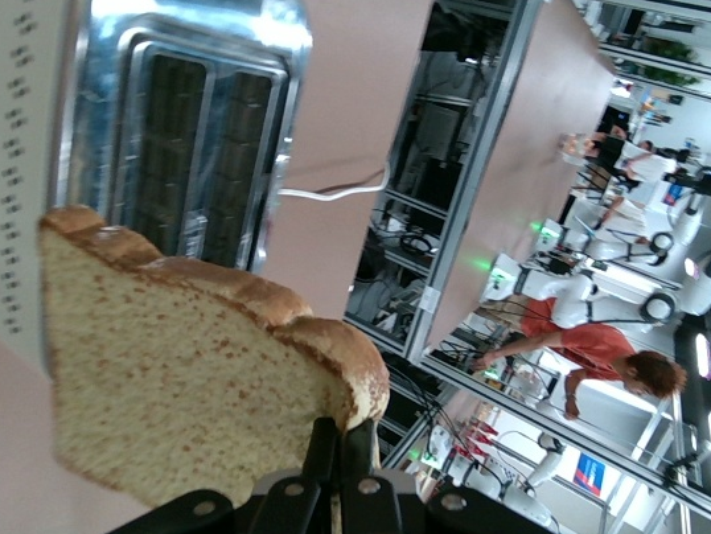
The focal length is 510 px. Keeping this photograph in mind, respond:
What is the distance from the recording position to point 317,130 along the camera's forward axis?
26.06 inches

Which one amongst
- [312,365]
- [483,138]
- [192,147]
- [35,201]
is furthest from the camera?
[483,138]

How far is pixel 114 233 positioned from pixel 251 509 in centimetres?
11.5

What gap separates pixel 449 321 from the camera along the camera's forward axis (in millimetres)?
1806

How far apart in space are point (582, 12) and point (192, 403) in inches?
71.66

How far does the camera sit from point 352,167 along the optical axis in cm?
77.0

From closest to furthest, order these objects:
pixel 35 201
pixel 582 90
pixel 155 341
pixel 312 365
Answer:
1. pixel 312 365
2. pixel 155 341
3. pixel 35 201
4. pixel 582 90

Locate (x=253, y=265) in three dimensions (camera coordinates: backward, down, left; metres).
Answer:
(-0.357, -0.001, 0.070)

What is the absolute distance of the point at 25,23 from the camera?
0.676ft

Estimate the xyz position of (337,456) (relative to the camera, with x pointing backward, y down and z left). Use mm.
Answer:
(-142, 52, 5)

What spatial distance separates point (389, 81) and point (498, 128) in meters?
0.697

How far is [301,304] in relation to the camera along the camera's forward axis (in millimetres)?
170

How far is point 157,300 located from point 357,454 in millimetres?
84

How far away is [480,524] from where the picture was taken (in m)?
0.101

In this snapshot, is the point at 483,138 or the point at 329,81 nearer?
the point at 329,81

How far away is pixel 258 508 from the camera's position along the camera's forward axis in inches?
4.62

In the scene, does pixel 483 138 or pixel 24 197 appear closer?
pixel 24 197

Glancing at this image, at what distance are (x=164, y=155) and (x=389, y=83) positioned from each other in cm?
57.1

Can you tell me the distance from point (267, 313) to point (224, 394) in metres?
0.034

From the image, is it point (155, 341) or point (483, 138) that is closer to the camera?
point (155, 341)

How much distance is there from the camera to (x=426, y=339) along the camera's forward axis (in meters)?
1.629

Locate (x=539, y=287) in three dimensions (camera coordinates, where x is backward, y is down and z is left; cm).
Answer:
(-202.4, 8.2, -74.1)

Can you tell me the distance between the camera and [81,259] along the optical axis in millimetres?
180
